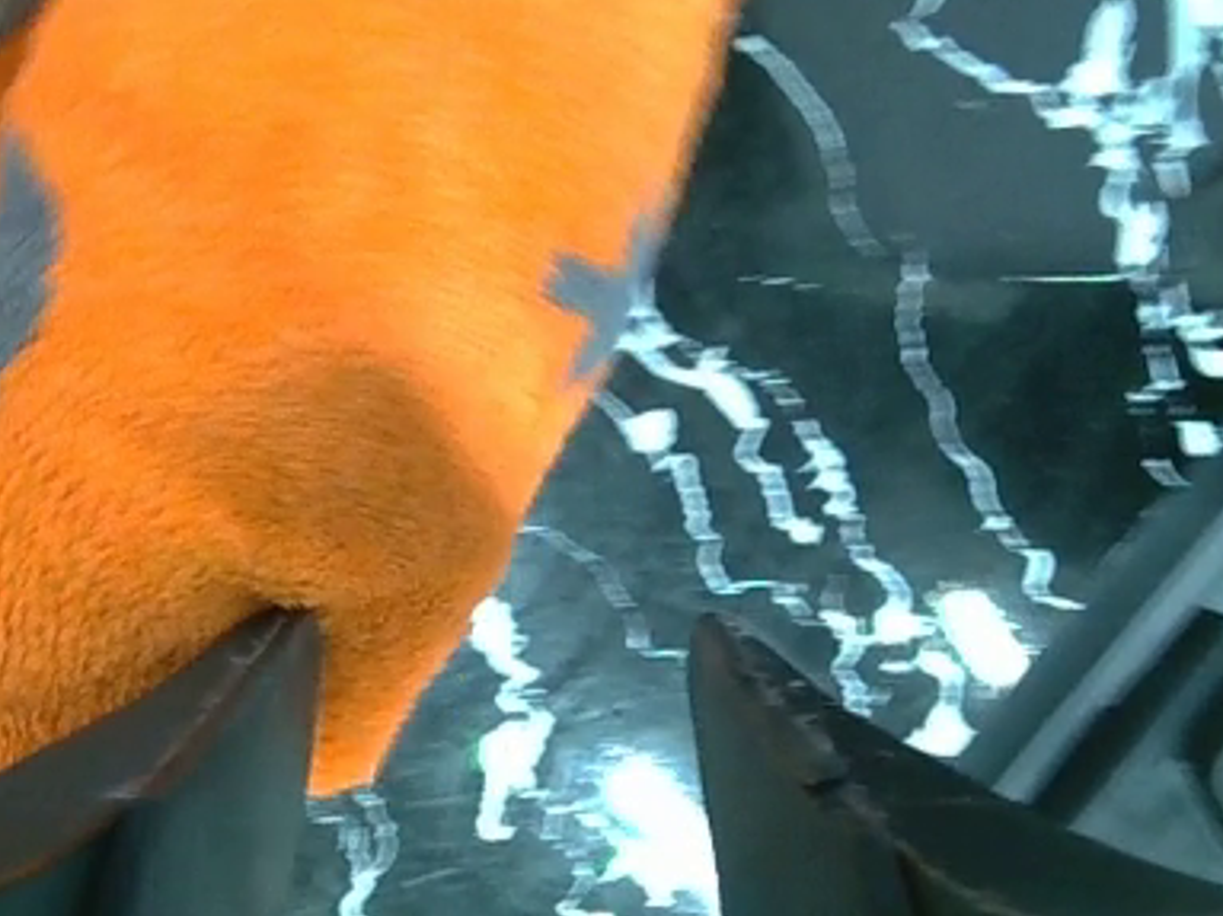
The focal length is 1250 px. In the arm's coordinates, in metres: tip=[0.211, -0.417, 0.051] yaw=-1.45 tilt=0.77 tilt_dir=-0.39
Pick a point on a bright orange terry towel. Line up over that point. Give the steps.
Bright orange terry towel: pixel (87, 151)
Going straight down, the gripper lands at: (383, 556)
Gap right in the image ~ -0.043 m
Gap up in the image ~ 0.056 m
Image right, in the arm's axes = (cos(yaw), sin(yaw)) = (cos(-1.45), sin(-1.45)) = (0.121, -0.993)
Image up, in the arm's axes = (-sin(yaw), cos(yaw)) = (0.993, 0.121)
Move = gap right * image right + gap up * image up = -0.043 * (0.121, -0.993) + 0.056 * (0.993, 0.121) = (0.050, 0.049) m
New position = tip + move = (0.211, -0.417) + (0.050, 0.049) = (0.261, -0.368) m
Length of the move = sqrt(0.050**2 + 0.049**2) = 0.070 m
Lined up already (within 0.02 m)? 0.070 >= 0.02, so no
